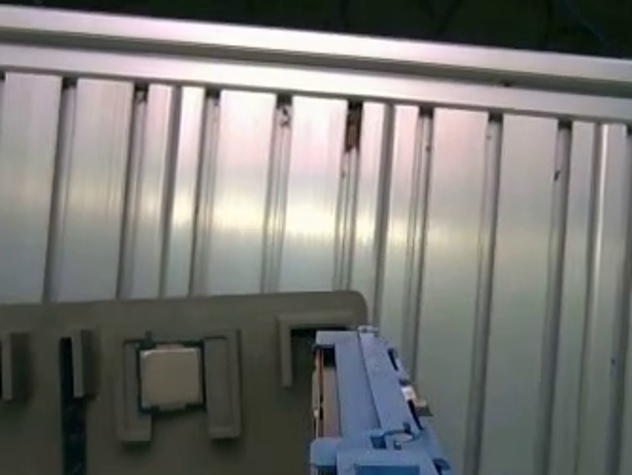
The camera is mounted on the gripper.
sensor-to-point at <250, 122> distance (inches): 16.9
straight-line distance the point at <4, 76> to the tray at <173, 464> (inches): 9.2
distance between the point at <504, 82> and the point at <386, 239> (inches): 4.5
